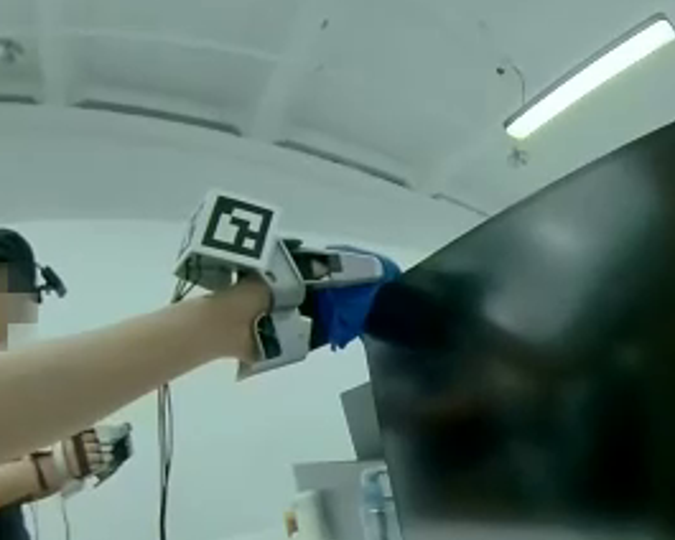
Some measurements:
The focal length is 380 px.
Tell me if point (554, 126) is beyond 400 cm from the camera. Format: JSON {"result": false}
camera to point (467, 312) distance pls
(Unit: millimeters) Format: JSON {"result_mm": 315}
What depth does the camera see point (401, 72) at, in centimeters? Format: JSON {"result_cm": 275.2}
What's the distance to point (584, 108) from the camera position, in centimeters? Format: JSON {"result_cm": 266.2}
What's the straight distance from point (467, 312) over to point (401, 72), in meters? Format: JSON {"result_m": 2.834}
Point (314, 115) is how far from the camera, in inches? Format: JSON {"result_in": 123.7}
